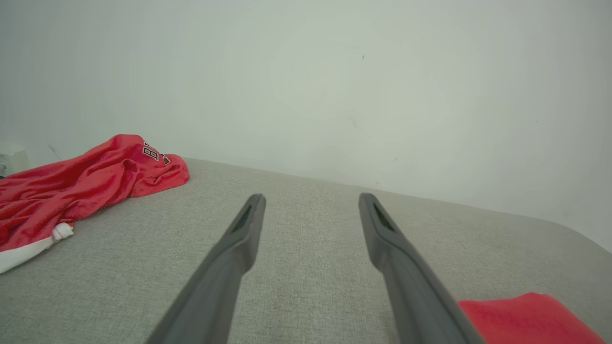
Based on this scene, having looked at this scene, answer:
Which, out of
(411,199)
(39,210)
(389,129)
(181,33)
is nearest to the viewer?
(39,210)

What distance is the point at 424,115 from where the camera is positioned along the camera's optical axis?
0.67 m

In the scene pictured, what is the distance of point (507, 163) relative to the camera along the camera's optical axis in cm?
73.9

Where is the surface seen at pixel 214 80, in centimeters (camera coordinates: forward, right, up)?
(61.2, -23.2, 21.6)

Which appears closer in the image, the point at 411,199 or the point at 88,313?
the point at 88,313

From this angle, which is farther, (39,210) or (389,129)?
(389,129)

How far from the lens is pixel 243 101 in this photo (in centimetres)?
63.5

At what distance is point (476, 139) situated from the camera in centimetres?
70.1

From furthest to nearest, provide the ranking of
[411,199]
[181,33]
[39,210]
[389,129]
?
[389,129]
[181,33]
[411,199]
[39,210]

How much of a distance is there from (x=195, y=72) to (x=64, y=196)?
18.01 inches

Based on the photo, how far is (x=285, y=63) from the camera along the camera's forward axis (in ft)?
1.97

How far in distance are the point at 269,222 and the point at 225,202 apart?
6.9cm

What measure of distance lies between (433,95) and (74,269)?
76.4 centimetres

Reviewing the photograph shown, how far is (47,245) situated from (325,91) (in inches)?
22.92

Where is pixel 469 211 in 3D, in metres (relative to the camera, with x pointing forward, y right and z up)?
(0.451, 0.319, -0.092)

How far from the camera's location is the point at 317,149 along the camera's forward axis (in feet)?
2.30

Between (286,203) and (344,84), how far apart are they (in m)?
0.41

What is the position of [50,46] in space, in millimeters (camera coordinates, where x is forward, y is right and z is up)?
(555, -633, 296)

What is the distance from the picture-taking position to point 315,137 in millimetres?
684

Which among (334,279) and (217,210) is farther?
(217,210)

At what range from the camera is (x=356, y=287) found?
227mm

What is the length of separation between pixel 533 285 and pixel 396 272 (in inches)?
14.08

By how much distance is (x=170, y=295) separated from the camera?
189 millimetres
